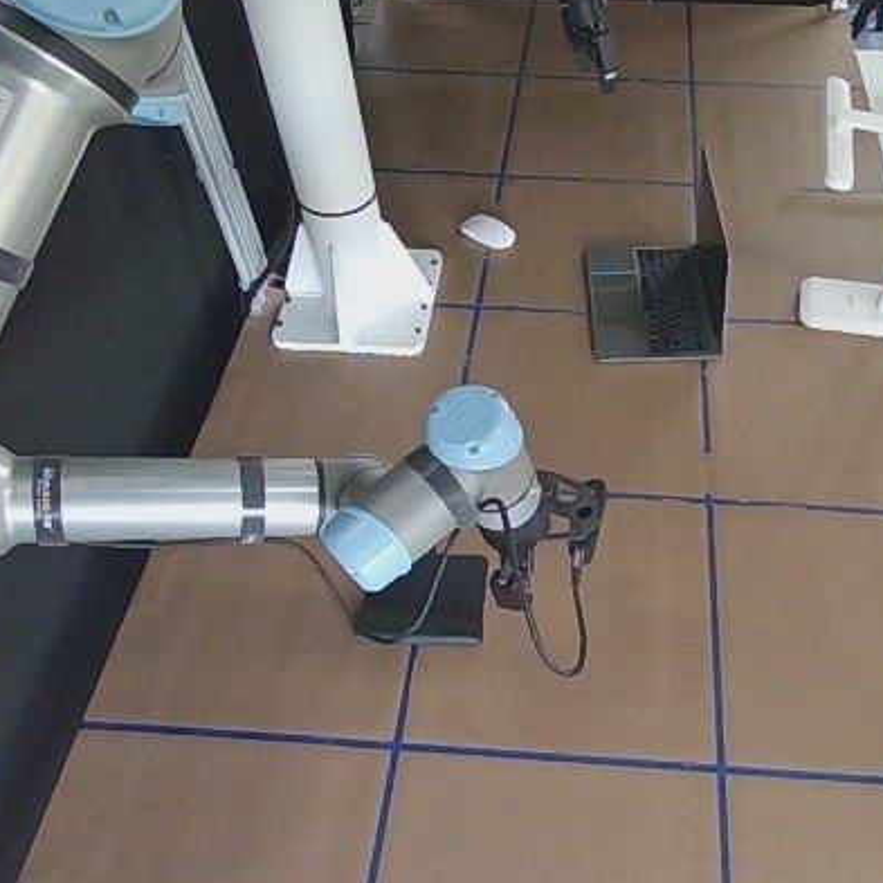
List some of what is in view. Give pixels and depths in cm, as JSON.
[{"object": "grey laptop", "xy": [670, 299], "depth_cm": 149.5}, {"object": "white computer mouse", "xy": [493, 232], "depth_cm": 157.1}, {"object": "white desk lamp", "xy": [825, 306], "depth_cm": 145.4}]
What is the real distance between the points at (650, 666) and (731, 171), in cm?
114.4
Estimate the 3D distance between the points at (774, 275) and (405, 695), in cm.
102.1
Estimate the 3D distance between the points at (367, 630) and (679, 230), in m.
1.007
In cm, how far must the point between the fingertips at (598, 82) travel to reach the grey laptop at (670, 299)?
37.9
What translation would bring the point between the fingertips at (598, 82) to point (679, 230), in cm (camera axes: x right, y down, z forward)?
17.0, 16.9, 23.0
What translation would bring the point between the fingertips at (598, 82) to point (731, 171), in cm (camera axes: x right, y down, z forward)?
29.5, 1.0, 34.0
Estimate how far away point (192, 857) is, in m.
0.951
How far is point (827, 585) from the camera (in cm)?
115.8
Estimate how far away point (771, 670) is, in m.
1.085
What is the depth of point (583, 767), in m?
1.009
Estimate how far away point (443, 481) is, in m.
0.698
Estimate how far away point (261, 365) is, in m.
1.399
